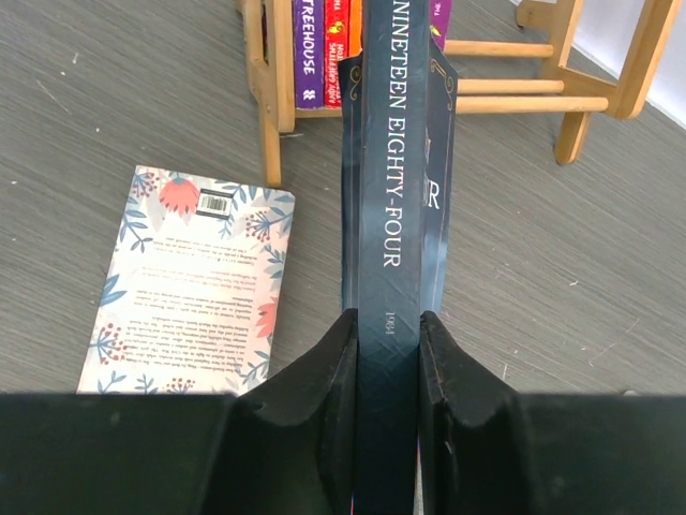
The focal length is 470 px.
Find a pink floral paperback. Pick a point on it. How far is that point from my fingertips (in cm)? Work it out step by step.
Where the fingertips would meet: at (387, 320), depth ≈ 14.9 cm
Pink floral paperback: at (187, 311), depth ≈ 35.5 cm
Forward = object depth - fingertip depth = 35.5 - 14.9 = 20.6 cm
Right of the fingertips ≈ -15.9 cm
Down from the fingertips ≈ 1.9 cm
Straight-line distance = √(forward² + right² + down²) = √(20.6² + (-15.9)² + 1.9²) = 26.1 cm
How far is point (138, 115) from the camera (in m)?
0.399
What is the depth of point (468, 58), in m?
0.535
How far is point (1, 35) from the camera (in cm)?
37.4
